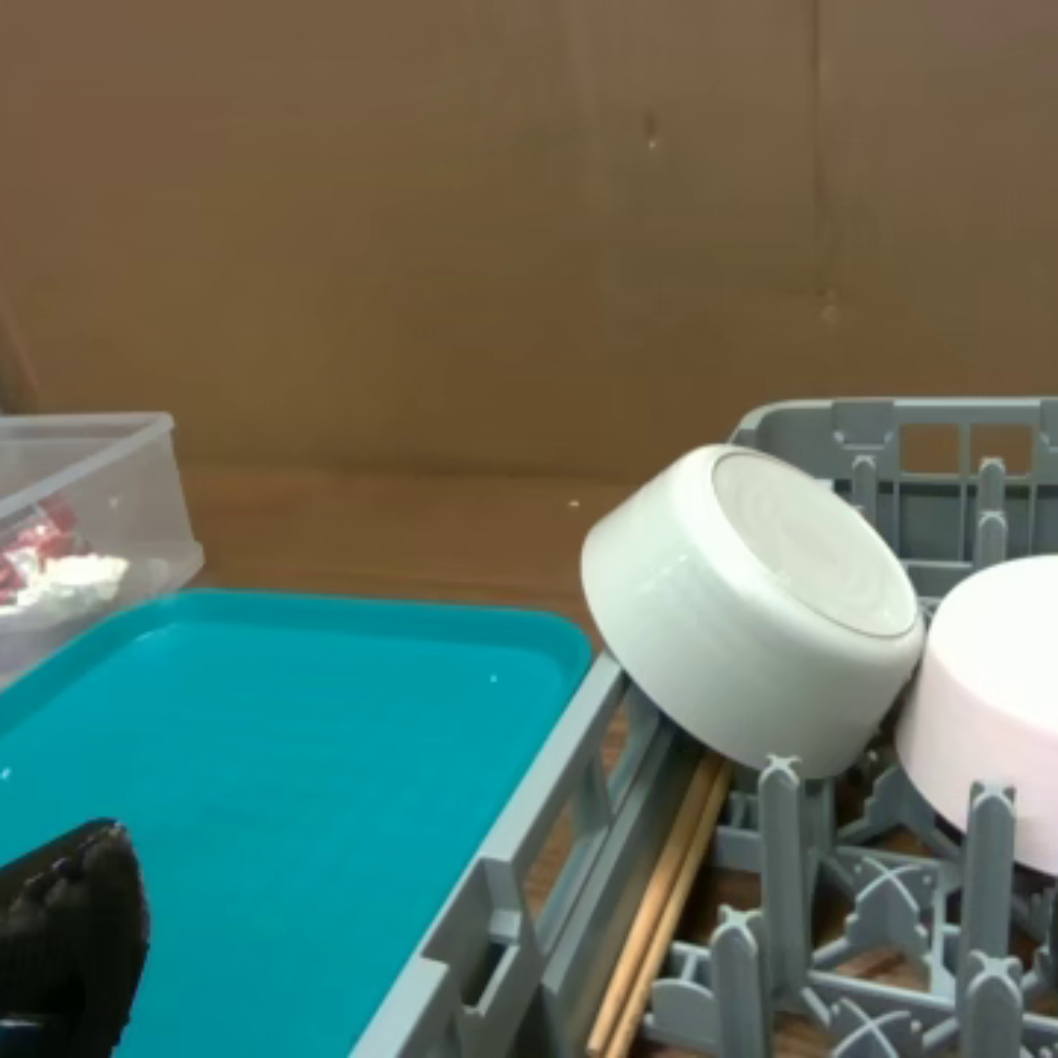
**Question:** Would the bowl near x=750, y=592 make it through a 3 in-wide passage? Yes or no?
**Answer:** No.

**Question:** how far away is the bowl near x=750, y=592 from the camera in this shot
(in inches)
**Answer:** 10.5

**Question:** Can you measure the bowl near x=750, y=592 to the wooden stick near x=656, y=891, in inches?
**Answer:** 3.9

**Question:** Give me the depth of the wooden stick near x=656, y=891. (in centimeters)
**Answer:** 29.0

